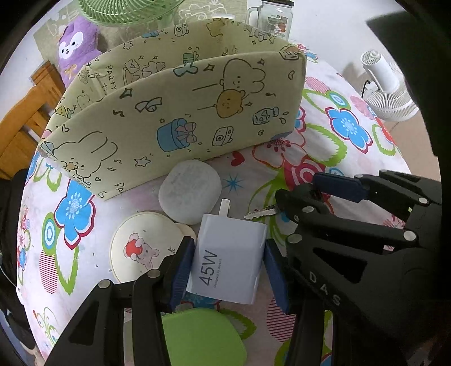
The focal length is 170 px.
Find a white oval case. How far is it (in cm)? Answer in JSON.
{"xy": [189, 194], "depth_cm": 13.2}
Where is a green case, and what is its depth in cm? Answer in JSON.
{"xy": [200, 335], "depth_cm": 10.0}
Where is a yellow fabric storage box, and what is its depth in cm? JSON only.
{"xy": [175, 118], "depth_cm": 9.6}
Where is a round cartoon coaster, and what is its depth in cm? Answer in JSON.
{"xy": [141, 250], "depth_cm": 12.3}
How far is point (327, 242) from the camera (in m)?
0.07
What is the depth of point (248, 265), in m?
0.10
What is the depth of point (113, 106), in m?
0.07
